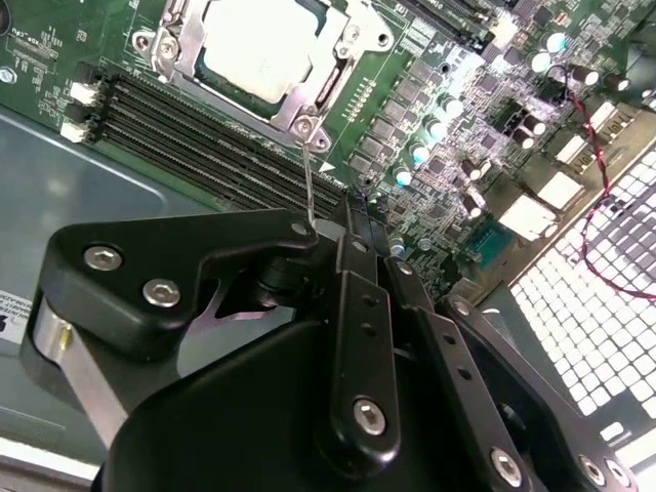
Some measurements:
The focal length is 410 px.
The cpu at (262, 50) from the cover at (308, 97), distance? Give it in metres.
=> about 0.028 metres
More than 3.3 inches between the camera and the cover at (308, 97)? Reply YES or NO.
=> YES
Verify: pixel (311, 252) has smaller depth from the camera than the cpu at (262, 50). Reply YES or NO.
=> YES
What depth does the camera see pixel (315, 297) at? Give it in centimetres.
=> about 10.9 centimetres
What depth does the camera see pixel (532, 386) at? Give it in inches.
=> about 3.7 inches
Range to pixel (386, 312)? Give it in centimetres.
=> about 9.1 centimetres
